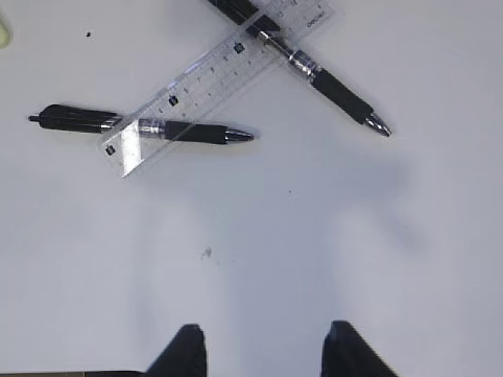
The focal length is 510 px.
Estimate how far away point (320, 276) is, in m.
0.305
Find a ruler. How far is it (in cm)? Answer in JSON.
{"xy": [219, 75], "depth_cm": 30.4}
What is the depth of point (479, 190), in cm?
28.7
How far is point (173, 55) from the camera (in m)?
0.319
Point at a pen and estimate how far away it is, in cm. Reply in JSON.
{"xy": [266, 30], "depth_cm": 29.7}
